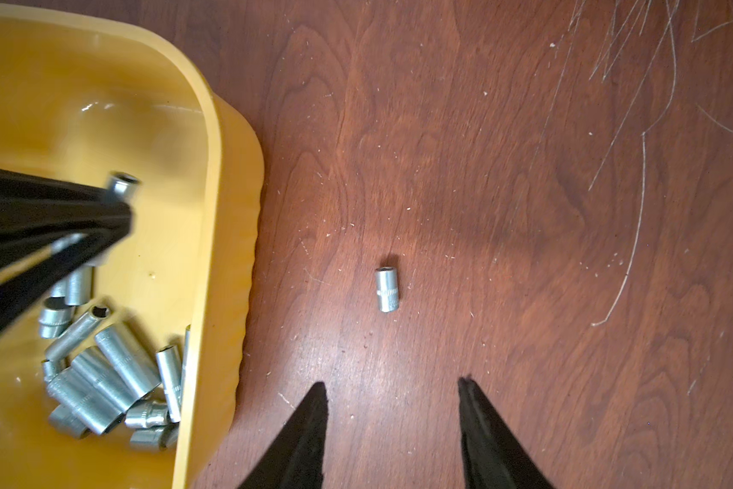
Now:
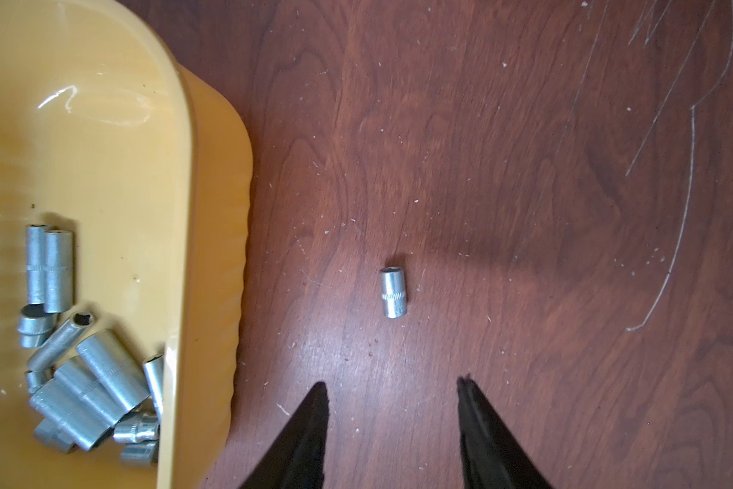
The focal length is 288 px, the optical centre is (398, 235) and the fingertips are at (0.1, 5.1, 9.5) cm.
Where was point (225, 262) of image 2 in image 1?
[239, 260]
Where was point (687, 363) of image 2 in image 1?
[643, 355]
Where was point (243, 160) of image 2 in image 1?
[257, 170]
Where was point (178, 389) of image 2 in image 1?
[198, 376]
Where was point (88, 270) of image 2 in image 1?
[106, 267]
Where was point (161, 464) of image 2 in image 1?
[179, 449]
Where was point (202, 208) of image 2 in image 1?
[225, 210]
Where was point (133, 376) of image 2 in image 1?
[145, 365]
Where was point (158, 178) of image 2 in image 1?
[177, 184]
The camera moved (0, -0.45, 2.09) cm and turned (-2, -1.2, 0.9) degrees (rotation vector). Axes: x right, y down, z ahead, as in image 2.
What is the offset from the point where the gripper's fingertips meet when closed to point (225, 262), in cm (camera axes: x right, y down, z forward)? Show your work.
Match in image 1: (239, 260)
Lens distortion: small
With the camera's turn undone = (239, 260) rotated by (2, 1.2, -0.9) degrees = (247, 252)
Disparity in x = 247 − 225 = 22 px
Pixels from centre = 247 − 398 = -151 px
Depth = (focal length × move right − pixels from centre × move ahead) / disparity = (288 × 0 − (-151) × 2.09) / 22 = (0 − (-315.59)) / 22 = 315.59 / 22 = 14.3 cm
Right of the camera = (x − centre x) × depth / focal length = (225 − 398) × 14.3 / 288 = -8.6 cm
Down from the camera = (y − centre y) × depth / focal length = (262 − 235) × 14.3 / 288 = 1.3 cm
From the fingertips = (right, down, depth) − fingertips = (-8.6, 1.3, 14.3) − (0.1, 5.1, 9.5) = (-8.7, -3.8, 4.8) cm
Between the fingers? no
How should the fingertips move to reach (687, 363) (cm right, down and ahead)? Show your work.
Match in image 1: (643, 355)
Lens distortion: small
With the camera's turn undone = (643, 355) rotated by (2, 1.2, -0.9) degrees = (652, 342)
Disparity in x = 652 − 687 = -35 px
Pixels from centre = 652 − 398 = 254 px
Depth = (focal length × move right − pixels from centre × move ahead) / disparity = (288 × 0 − 254 × 2.09) / (-35) = (0 − 530.86) / (-35) = -530.86 / (-35) = 15.2 cm
Right of the camera ≈ 15.3 cm
Down from the camera ≈ 6.3 cm
From the fingertips = (right, down, depth) − fingertips = (15.3, 6.3, 15.2) − (0.1, 5.1, 9.5) = (15.2, 1.2, 5.7) cm
Between the fingers? no
